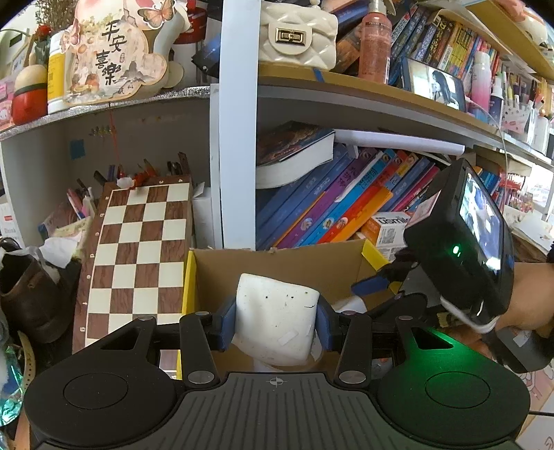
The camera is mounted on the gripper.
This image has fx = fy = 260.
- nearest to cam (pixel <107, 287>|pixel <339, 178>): pixel <107, 287>
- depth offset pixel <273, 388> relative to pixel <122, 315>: -185 millimetres
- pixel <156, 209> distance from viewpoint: 318 millimetres
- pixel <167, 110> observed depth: 471 millimetres
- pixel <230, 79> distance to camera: 222 millimetres
